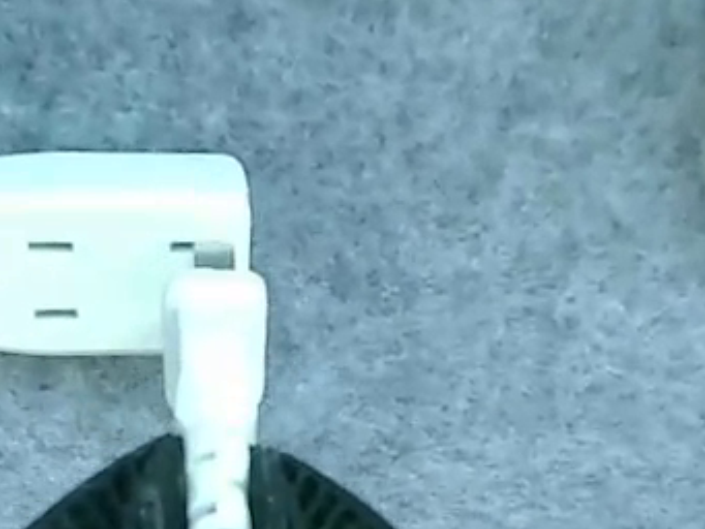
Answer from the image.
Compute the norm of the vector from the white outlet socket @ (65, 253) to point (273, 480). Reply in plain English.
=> It's about 5.0 cm.
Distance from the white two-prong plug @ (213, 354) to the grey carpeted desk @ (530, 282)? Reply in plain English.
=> About 6.8 cm, straight-line.
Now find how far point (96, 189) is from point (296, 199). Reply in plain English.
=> It's about 3.6 cm.
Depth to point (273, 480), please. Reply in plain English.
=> Depth: 12.1 cm.
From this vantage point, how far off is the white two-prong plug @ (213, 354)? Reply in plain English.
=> It's 12.9 cm away.
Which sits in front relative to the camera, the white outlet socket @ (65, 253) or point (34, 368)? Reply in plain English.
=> The white outlet socket @ (65, 253) is closer to the camera.
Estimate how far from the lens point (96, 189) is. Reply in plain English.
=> 14.1 cm, roughly.
